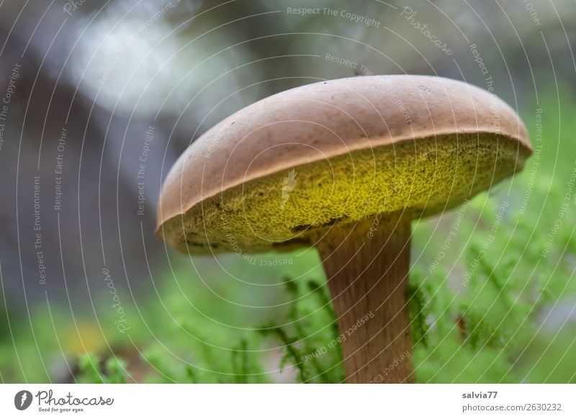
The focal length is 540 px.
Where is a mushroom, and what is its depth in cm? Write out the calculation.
Location: (344, 190)
Edge pixels: (157, 233), (528, 147)
Apparent size = sqrt((528 - 157)^2 + (233 - 147)^2) = 381 px
Physical size: about 6.4 cm
Depth = focal length * physical size / apparent size = 540 * 6.4 / 381 = 9.1 cm
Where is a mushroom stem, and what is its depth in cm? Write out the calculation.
Location: (371, 296)
Edge pixels: (363, 219), (379, 381)
Apparent size = sqrt((379 - 363)^2 + (381 - 219)^2) = 163 px
Physical size: about 3.3 cm
Depth = focal length * physical size / apparent size = 540 * 3.3 / 163 = 10.9 cm
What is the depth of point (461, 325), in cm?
13.4
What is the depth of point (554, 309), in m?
0.14
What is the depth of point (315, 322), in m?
0.14
